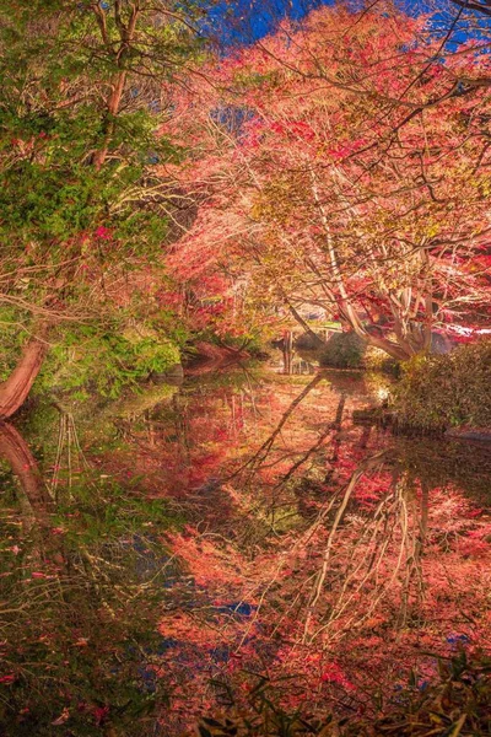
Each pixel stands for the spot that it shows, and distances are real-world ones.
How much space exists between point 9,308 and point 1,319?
47cm

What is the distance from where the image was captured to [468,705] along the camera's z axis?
288 centimetres

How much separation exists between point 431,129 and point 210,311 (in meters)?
15.7

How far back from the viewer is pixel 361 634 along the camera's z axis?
5.79 metres

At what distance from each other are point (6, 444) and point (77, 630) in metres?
8.35

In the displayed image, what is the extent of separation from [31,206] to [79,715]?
8677mm

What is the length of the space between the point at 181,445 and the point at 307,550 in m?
6.68

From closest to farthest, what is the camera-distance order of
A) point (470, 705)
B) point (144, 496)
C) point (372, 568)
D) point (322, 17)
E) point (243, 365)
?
point (470, 705)
point (372, 568)
point (144, 496)
point (322, 17)
point (243, 365)

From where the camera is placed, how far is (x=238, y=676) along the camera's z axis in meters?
5.04

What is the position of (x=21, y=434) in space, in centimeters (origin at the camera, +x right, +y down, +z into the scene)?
(-407, 119, 1476)

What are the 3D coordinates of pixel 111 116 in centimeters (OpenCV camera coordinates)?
(-216, -406, 1309)

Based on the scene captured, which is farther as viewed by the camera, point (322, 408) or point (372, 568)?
point (322, 408)

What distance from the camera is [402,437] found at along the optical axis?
15.2 m

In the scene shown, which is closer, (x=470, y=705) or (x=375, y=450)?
(x=470, y=705)

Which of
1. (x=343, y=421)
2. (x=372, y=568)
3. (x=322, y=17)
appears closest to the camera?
(x=372, y=568)

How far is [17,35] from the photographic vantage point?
12.0 metres

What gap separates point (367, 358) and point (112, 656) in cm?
2669

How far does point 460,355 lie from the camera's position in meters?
15.6

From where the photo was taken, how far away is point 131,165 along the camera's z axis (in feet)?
43.5

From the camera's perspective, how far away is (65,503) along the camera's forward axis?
9.80 m

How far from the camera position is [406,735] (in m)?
2.90

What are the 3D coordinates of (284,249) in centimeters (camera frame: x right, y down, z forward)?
(74, -228, 1562)

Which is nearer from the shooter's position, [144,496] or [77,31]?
[144,496]
